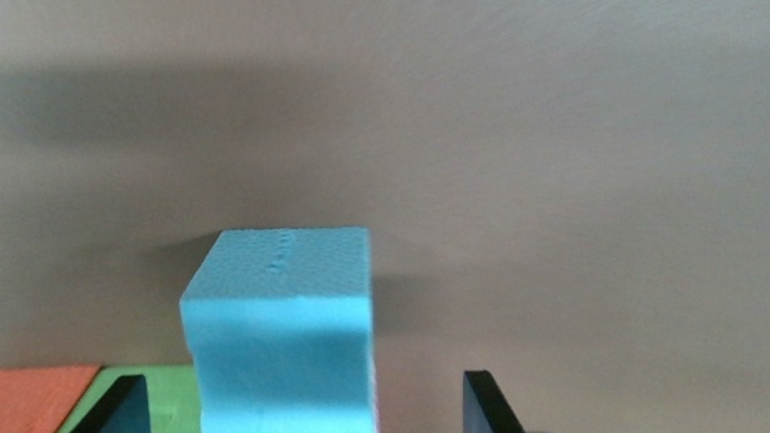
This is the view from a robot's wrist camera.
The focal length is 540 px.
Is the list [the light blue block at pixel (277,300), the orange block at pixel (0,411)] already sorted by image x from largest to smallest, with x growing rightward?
yes
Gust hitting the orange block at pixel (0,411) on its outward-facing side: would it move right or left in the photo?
right
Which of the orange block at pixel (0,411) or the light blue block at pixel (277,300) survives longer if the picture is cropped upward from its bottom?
the light blue block
